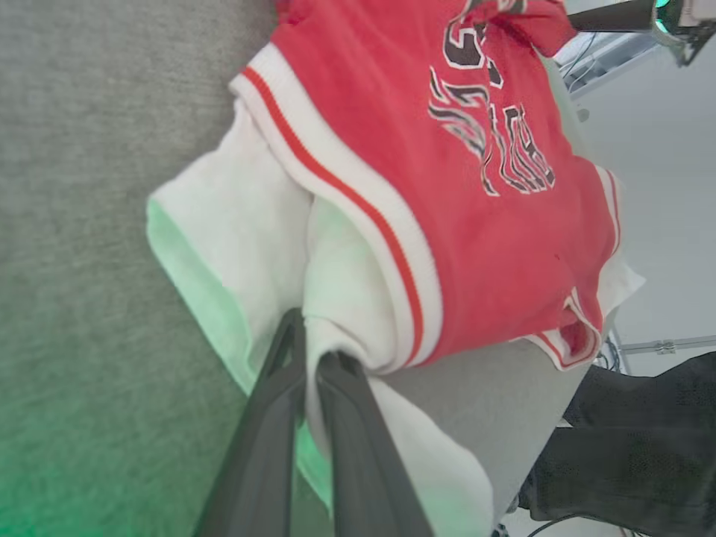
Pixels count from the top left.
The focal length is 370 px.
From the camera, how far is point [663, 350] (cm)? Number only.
120.8
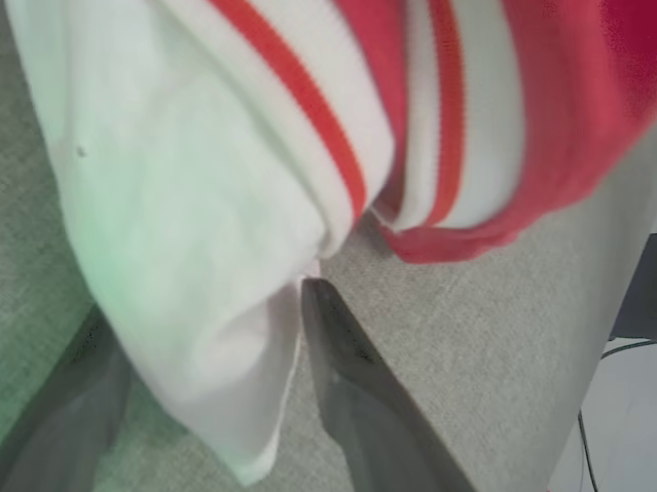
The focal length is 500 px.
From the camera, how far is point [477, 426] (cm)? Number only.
18.8
